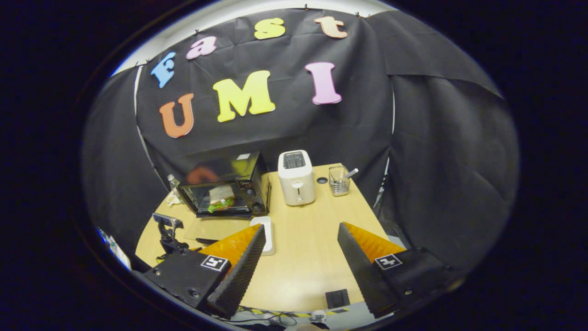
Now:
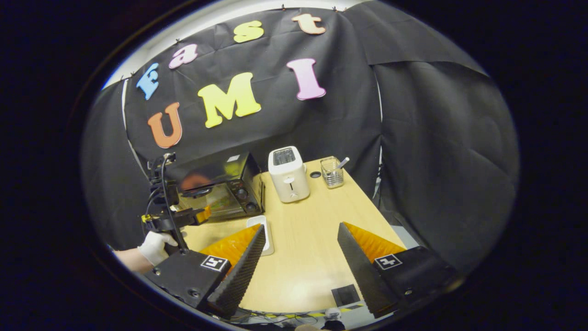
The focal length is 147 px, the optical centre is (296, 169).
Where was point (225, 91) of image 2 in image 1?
[240, 87]
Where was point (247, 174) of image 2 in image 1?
[256, 173]
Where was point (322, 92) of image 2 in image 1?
[338, 98]
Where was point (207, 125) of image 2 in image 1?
[220, 119]
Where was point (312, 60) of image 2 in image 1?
[331, 65]
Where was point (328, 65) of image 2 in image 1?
[346, 71]
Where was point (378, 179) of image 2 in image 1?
[381, 189]
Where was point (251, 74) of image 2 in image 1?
[268, 73]
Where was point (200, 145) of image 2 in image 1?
[210, 138]
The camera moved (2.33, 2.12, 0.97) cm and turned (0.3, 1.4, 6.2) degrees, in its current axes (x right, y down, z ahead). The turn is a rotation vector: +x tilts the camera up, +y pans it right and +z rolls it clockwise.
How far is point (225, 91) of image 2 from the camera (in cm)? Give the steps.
In image 1: (240, 87)
Lens distortion: too large to triangulate
Depth ≈ 68.3 cm
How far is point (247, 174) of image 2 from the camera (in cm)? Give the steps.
In image 1: (256, 173)
Lens distortion: small
Without the rotation = (256, 173) rotated by (-0.3, -1.4, -6.2) degrees = (253, 178)
Disparity in x = 253 - 247 = 6 px, too small to triangulate
Depth ≈ 51.6 cm
